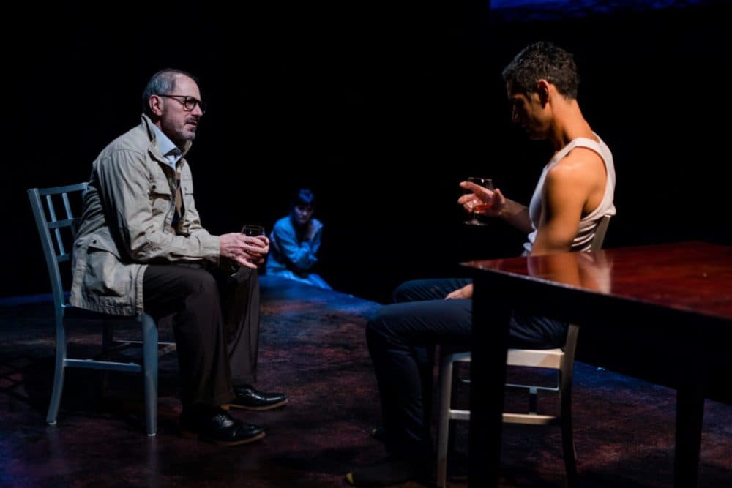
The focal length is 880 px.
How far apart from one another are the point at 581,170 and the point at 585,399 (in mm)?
1446

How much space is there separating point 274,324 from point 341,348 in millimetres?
653

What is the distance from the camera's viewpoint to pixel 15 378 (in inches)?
146

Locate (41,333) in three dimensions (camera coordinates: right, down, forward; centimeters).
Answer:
(-168, 46, 452)

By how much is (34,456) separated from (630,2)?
4.20 metres

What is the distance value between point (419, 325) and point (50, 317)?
3146mm

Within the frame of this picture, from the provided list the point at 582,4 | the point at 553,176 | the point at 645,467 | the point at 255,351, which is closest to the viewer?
the point at 553,176

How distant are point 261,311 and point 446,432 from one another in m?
2.80

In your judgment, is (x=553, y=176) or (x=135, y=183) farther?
(x=135, y=183)

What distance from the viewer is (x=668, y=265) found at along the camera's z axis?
202cm

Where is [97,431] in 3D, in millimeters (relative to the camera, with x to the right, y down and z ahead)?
(-935, 653, 3051)

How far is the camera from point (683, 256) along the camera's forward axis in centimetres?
218

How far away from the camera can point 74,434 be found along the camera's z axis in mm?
3014

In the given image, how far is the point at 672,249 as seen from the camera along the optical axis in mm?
2287

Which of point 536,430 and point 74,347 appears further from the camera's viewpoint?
point 74,347

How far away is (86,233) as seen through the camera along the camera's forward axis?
10.1 ft

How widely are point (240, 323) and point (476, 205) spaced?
1027 millimetres

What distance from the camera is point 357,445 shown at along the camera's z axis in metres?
2.94

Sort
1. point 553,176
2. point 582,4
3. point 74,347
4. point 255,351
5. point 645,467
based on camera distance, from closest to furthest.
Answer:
point 553,176, point 645,467, point 255,351, point 74,347, point 582,4

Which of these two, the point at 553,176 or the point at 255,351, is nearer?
the point at 553,176

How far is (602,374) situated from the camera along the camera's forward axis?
12.7 feet

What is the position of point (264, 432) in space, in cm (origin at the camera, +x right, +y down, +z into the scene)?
(-35, 65, 302)

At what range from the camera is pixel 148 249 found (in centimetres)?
296
